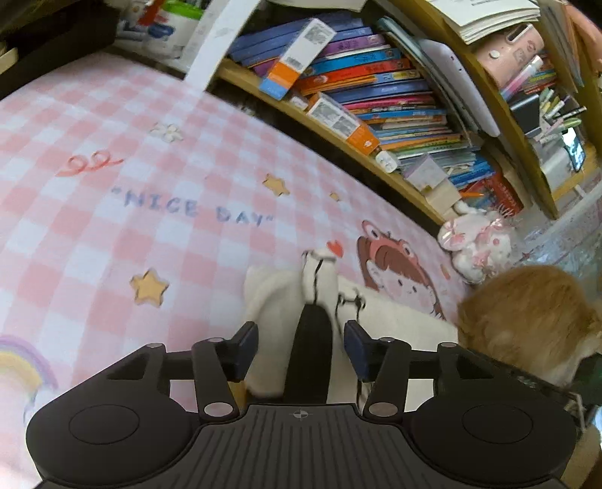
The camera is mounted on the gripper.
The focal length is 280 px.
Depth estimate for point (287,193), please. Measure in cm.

32.3 cm

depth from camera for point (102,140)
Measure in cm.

19.4 cm

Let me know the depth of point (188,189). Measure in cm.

23.1 cm

